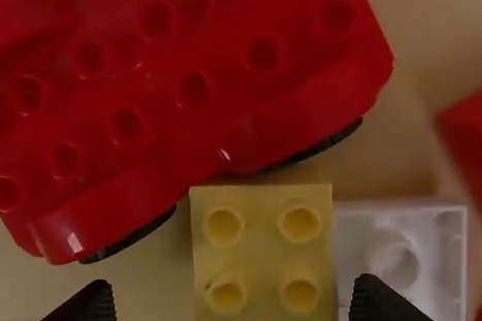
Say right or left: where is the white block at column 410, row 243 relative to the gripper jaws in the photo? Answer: right
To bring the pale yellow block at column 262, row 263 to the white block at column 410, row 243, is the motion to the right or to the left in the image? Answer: right
